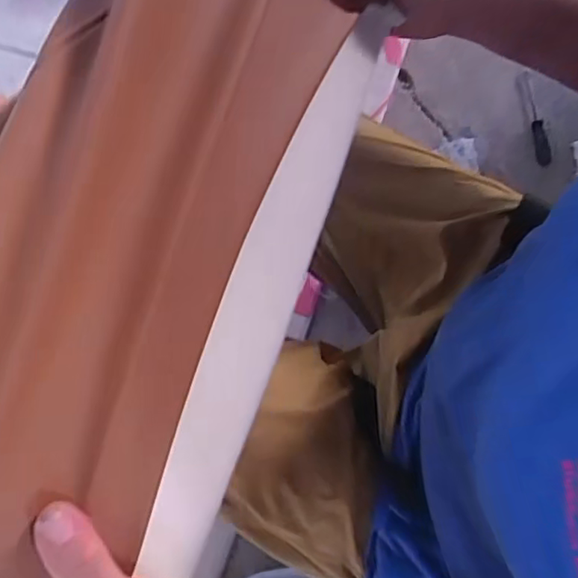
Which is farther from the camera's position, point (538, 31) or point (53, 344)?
point (538, 31)

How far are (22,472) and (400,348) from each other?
0.325 meters

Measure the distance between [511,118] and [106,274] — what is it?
2.688 feet

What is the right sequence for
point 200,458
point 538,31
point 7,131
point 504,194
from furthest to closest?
point 504,194
point 538,31
point 200,458
point 7,131

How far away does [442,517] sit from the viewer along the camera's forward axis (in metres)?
0.381

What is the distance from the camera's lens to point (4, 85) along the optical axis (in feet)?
3.195

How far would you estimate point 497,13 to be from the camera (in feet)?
1.446

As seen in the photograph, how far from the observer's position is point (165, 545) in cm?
30.6

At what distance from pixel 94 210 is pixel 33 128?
1.69 inches

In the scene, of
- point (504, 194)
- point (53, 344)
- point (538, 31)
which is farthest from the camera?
point (504, 194)

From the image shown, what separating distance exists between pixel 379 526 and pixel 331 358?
0.160m

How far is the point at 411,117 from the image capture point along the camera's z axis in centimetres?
95.1

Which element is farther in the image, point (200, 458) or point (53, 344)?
point (200, 458)

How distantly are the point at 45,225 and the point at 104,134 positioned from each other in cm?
4.8

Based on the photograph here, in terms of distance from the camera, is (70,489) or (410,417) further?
(410,417)

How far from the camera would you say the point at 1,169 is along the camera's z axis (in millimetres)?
247

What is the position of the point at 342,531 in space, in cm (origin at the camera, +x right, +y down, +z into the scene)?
(4.1, 18.6, 45.1)

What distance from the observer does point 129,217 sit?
0.280 metres

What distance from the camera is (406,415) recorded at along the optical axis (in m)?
0.454

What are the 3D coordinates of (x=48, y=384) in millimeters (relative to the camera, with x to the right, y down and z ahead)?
(-110, 44, 270)

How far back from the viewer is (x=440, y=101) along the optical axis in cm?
94.6

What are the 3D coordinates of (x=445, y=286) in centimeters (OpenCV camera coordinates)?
(13.2, -0.2, 49.6)

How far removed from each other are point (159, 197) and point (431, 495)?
0.849 feet
